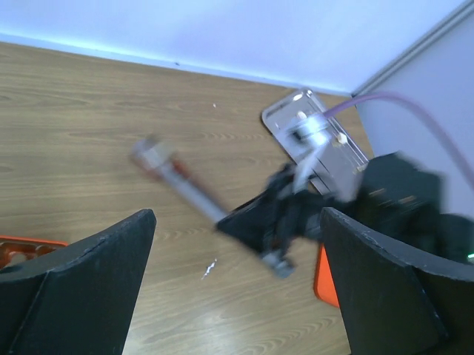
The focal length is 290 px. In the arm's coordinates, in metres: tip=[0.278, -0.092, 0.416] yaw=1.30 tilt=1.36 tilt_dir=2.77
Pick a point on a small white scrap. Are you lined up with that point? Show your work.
Small white scrap: pixel (212, 264)
Spot straight below the gripper: (136, 289)
Gap right in the picture ≈ 0.135 m
Gap up in the picture ≈ 0.052 m
Picture right, in the arm's axes = (cos(yaw), sin(yaw)) = (cos(1.30), sin(1.30)) = (0.267, 0.964)
Picture up, in the arm's axes = (-sin(yaw), cos(yaw)) = (-0.964, 0.267)
Move = gap right × picture right + gap up × picture up = 0.135 × (0.267, 0.964) + 0.052 × (-0.964, 0.267) = (-0.014, 0.144) m
New position = tip + move = (0.278, -0.092) + (-0.014, 0.144) = (0.264, 0.052) m
Length of the move = √((-0.014)² + 0.144²) = 0.145 m
Lined up (within 0.02 m)? 0.145 ≥ 0.02, so no
